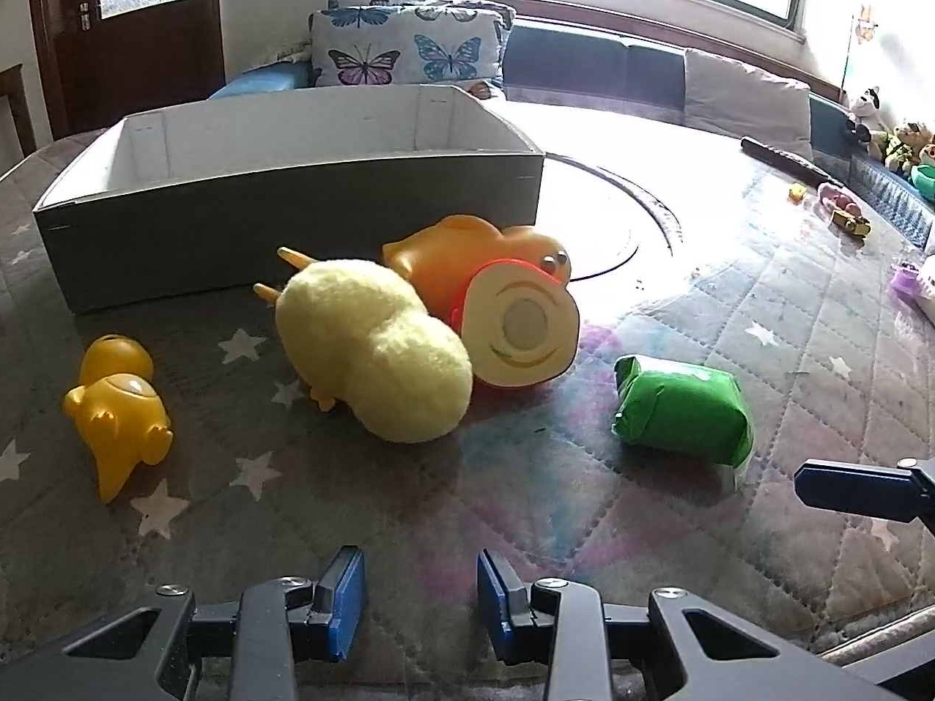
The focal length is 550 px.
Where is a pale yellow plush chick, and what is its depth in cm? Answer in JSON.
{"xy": [358, 334], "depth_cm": 18.9}
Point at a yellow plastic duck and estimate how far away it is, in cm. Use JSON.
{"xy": [114, 406], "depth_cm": 17.6}
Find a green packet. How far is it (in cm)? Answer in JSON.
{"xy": [675, 406], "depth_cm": 20.0}
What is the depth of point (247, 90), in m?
1.162
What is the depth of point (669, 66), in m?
1.553
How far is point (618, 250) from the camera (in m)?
0.338
